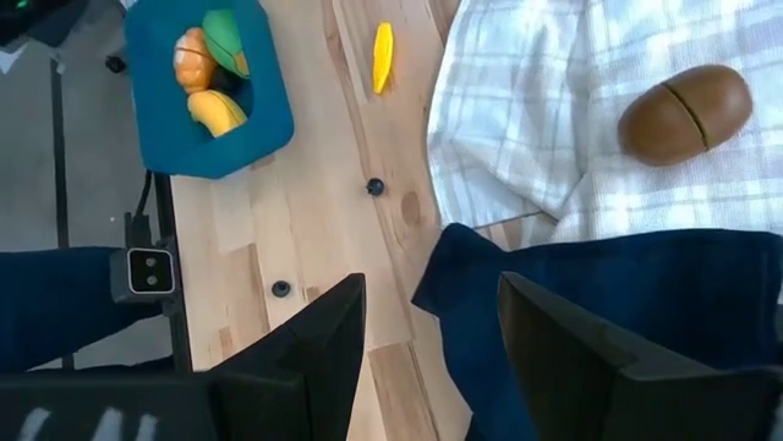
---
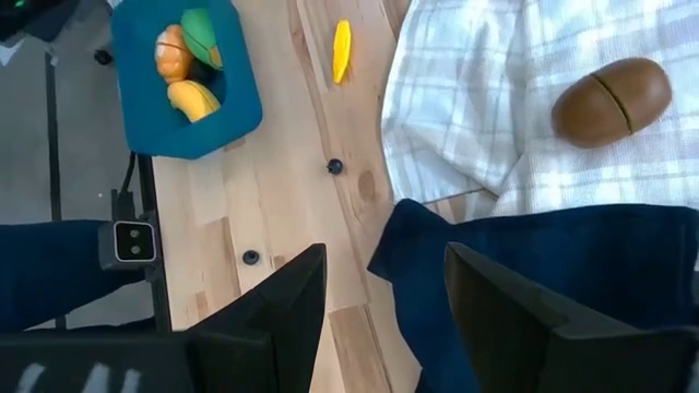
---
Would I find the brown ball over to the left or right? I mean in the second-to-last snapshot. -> Right
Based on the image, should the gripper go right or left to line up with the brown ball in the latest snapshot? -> Right
